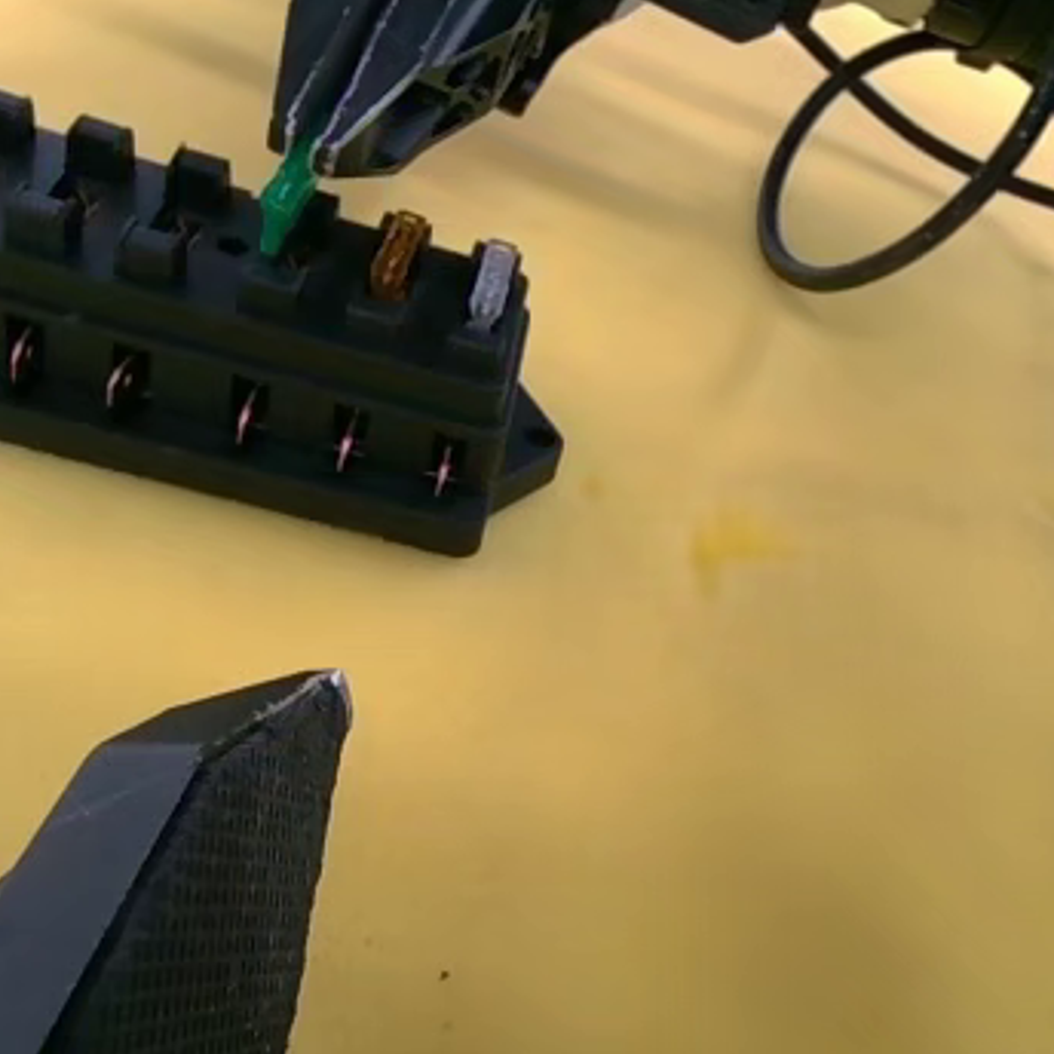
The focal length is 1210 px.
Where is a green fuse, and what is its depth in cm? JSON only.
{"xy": [283, 197], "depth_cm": 17.9}
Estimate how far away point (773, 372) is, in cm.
26.8
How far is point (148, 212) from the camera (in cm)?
18.5
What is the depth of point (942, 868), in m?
0.182
